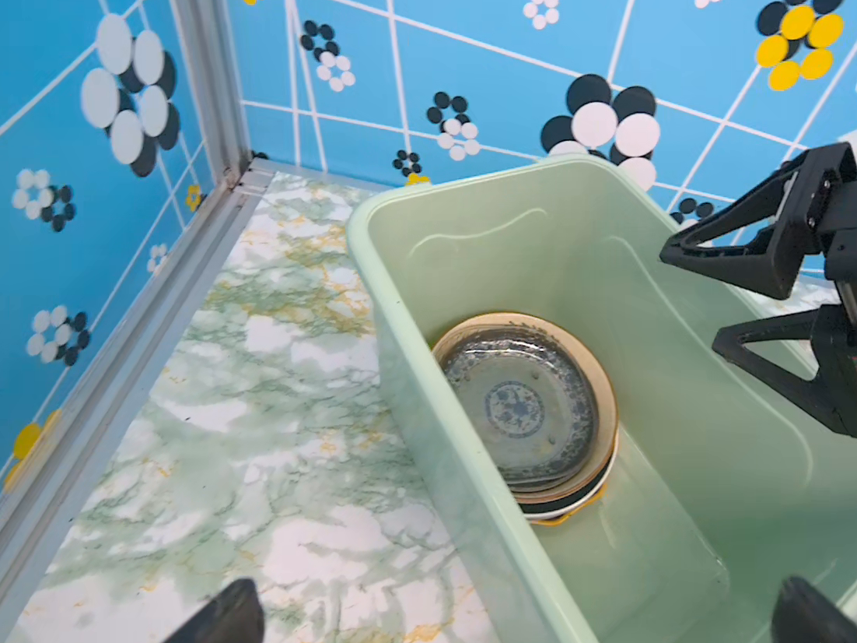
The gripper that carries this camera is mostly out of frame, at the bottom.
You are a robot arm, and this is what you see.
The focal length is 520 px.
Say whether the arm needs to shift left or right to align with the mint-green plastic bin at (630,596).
Right, judging by the image.
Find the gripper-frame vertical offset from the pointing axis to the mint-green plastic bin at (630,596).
You'd move 12.0 inches down.
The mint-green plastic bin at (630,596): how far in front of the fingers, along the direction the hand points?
8.8 inches more.
